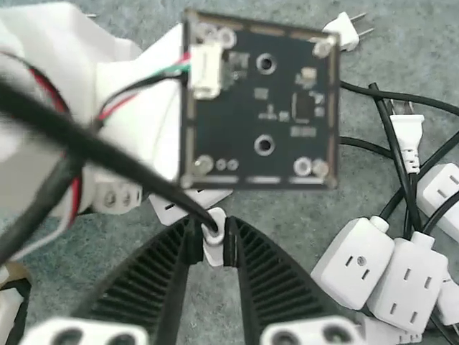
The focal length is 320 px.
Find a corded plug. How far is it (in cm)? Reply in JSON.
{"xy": [407, 137], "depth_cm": 21.6}
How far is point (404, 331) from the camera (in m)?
0.202
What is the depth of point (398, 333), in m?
0.200
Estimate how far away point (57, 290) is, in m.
0.206
